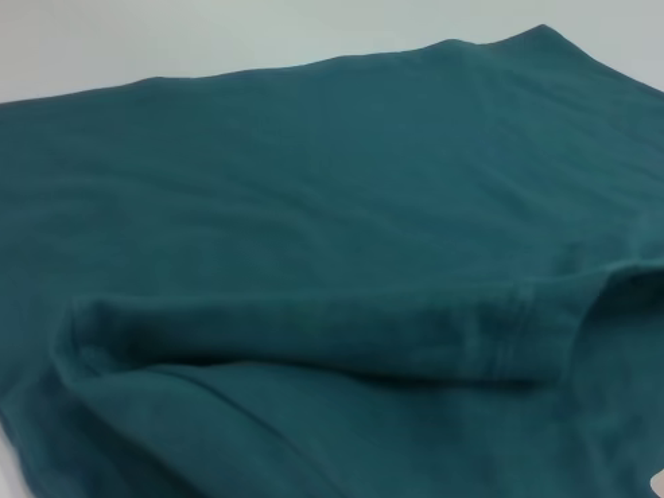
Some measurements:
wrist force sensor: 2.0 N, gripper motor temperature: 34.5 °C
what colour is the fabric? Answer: the fabric is a dark teal.
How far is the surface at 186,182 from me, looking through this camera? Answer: Approximately 42.1 cm.
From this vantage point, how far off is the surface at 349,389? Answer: Maybe 30.4 cm.
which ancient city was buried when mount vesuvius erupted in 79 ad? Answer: pompeii
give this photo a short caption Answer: rumpled cloth on a pale surface
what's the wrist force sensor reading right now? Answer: the wrist force sensor reads 2.0 N.
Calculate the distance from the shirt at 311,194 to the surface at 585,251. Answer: About 13.8 cm apart.
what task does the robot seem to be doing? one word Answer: folding
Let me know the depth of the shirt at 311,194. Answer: 42.8 cm, roughly.
